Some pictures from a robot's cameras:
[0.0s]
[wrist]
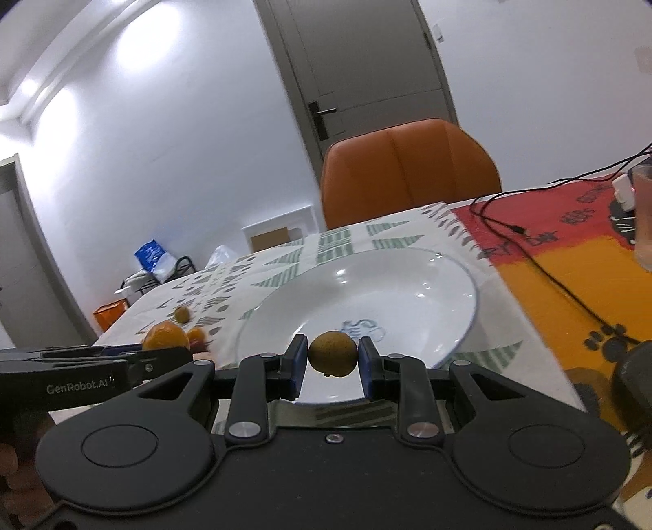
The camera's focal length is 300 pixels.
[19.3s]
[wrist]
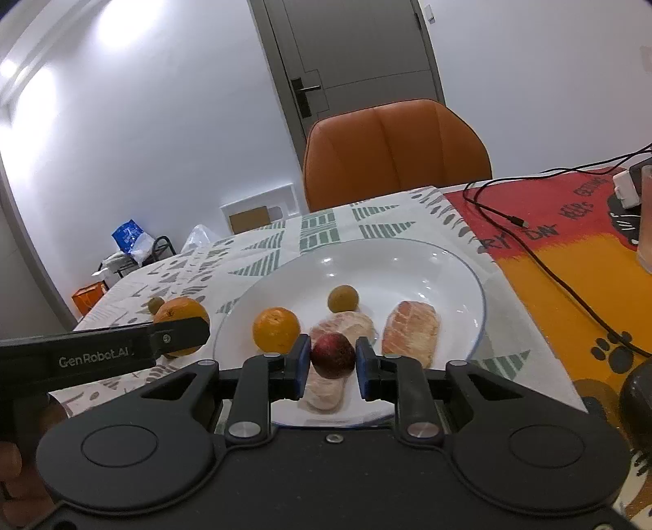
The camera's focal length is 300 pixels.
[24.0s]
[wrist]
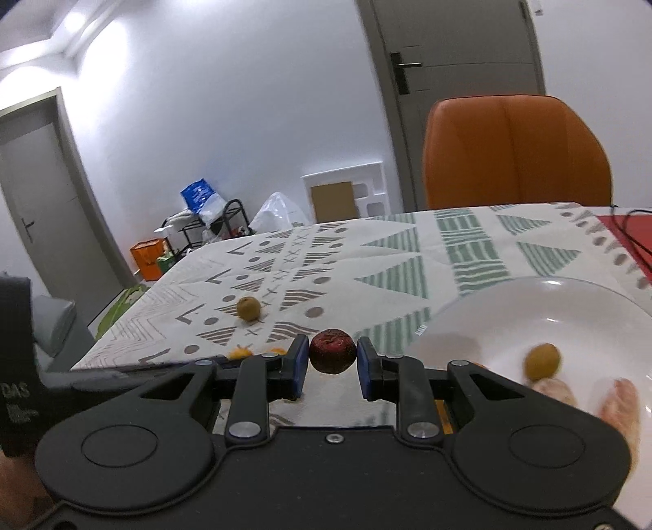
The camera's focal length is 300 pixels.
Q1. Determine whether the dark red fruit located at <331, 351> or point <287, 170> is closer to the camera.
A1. The dark red fruit located at <331, 351>

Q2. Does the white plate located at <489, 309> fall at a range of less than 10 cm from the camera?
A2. No

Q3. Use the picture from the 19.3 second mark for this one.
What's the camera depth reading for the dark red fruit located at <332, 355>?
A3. 11.8 cm

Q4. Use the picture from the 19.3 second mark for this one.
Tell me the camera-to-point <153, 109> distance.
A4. 140.1 cm

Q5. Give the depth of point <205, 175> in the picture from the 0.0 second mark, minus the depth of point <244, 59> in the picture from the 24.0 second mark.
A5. 33.4 cm

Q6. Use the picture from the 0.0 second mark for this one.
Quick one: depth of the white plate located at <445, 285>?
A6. 25.3 cm

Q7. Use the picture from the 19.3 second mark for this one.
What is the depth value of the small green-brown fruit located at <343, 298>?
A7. 25.3 cm

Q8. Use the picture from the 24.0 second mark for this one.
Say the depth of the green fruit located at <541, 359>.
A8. 15.3 cm

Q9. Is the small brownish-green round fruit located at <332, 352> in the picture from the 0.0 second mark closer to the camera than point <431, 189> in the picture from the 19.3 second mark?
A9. Yes

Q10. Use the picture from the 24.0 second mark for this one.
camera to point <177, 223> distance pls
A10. 182.0 cm

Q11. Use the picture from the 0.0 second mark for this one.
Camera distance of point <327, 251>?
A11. 46.7 cm

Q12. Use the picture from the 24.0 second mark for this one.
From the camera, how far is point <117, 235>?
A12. 219.1 cm

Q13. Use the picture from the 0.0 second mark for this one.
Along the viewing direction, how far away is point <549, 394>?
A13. 14.0 cm

